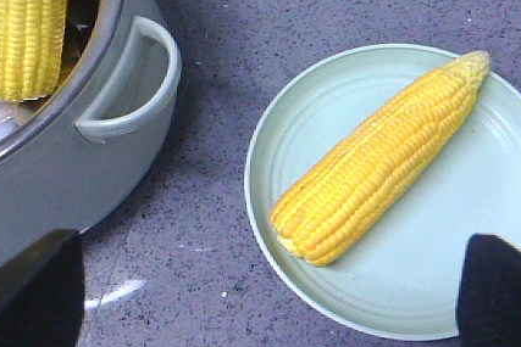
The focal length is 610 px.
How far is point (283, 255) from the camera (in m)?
0.37
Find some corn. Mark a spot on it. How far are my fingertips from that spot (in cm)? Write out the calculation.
Where the fingertips would meet: at (277, 278), depth ≈ 12.0 cm
Corn: at (338, 200), depth ≈ 35.3 cm
Ahead = object depth − fingertip depth = 35.3 − 12.0 = 23.3 cm
Right of the fingertips ≈ 3.6 cm
Down from the fingertips ≈ 1.3 cm
Total distance = √(ahead² + right² + down²) = √(23.3² + 3.6² + 1.3²) = 23.6 cm
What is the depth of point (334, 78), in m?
0.43
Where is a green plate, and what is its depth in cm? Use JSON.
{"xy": [498, 180], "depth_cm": 39.0}
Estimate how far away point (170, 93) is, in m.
0.31
